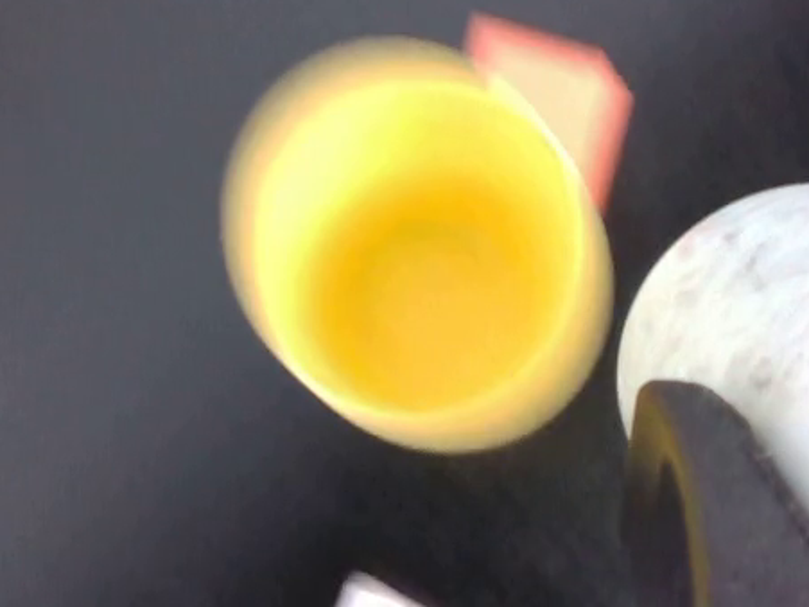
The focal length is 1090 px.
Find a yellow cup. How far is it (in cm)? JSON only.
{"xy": [417, 255], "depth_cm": 31.6}
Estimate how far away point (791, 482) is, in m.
0.09
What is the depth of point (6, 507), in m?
0.34
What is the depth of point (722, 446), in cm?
9.6
